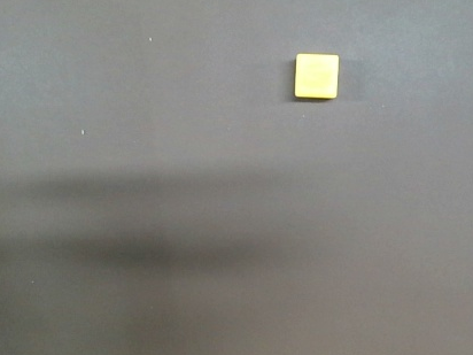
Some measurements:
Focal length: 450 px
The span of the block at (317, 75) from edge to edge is 2 inches.
